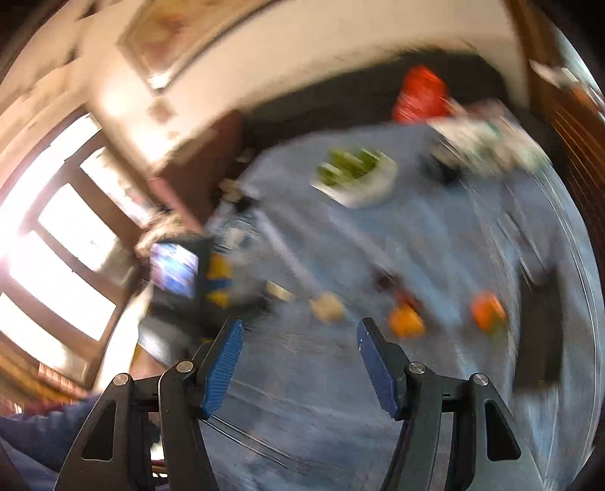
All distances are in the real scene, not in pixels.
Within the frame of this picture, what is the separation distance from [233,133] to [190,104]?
77.6 centimetres

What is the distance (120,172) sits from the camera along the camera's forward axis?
2415 mm

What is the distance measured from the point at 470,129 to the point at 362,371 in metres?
0.508

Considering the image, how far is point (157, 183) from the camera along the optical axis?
1.259 meters

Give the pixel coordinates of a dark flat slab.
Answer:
(537,329)

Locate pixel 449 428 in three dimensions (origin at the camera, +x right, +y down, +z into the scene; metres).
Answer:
(0.156, 0.175, 0.155)

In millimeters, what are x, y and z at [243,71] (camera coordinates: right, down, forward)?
(-452, -1543, 1387)

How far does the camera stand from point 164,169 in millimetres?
1215

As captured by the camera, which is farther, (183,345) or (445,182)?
(445,182)

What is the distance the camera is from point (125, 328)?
213.0cm

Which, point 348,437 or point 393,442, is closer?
point 393,442

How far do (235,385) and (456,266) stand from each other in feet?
1.188

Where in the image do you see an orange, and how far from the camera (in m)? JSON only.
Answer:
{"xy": [405, 321], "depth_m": 0.234}

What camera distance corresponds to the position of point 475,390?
55 millimetres

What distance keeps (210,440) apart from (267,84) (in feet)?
6.795

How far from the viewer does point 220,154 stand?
1551 millimetres

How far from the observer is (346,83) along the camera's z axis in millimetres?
1135

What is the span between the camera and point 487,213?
0.274 m

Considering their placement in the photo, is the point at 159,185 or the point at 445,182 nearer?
the point at 445,182
